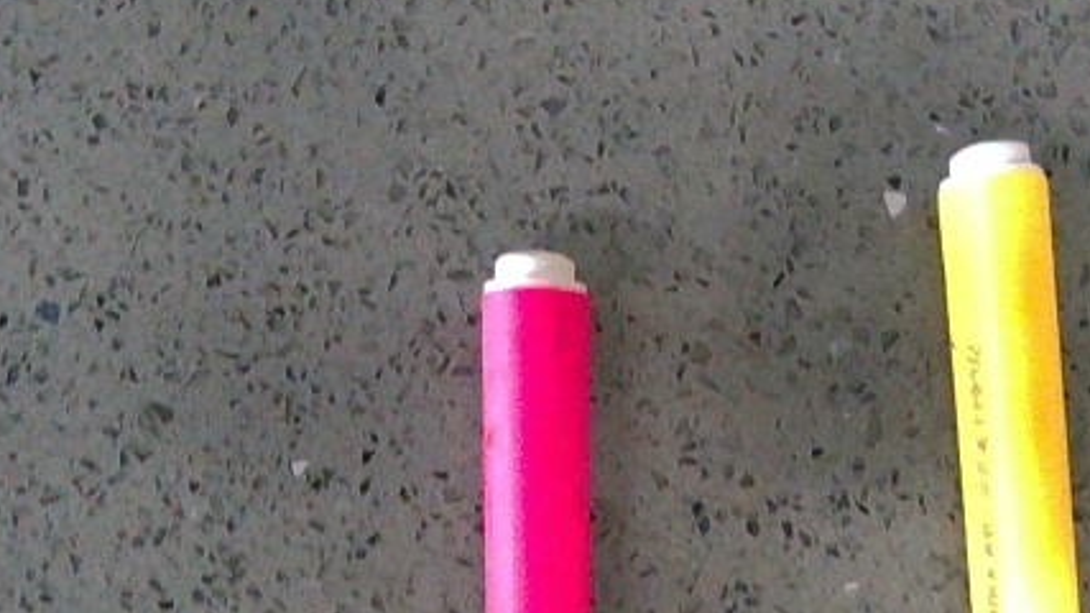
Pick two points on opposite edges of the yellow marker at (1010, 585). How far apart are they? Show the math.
Actual size ≈ 1.4 cm
Opposite edges: (971, 589), (1075, 581)
Apparent size = √((1075 − 971)² + (589 − 581)²) = 104 px
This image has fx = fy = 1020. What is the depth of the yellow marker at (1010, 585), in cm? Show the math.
Distance = focal length × actual size / apparent size = 1020 × 1.4 / 104 = 13.7 cm
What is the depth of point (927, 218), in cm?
15.1
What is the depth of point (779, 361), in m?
0.15
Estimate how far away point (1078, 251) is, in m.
0.15
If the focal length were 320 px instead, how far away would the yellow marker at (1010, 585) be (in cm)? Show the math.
Distance = focal length × actual size / apparent size = 320 × 1.4 / 104 = 4.3 cm
